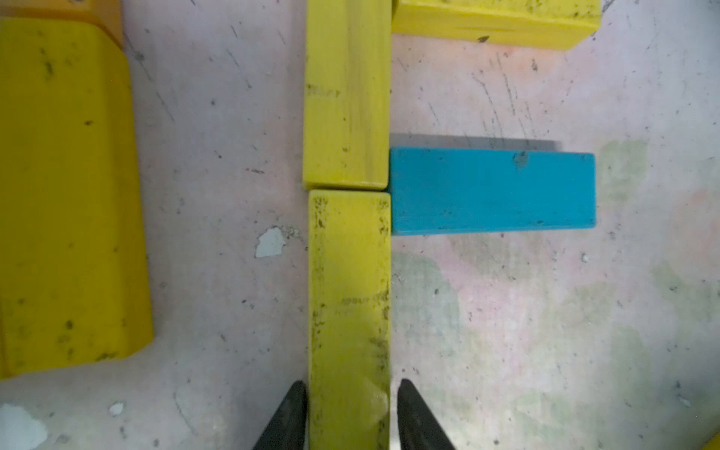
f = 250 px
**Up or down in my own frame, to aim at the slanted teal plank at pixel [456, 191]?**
Up

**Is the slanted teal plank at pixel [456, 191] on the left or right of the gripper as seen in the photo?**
Right

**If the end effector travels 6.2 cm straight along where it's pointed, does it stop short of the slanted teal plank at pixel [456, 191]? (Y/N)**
N

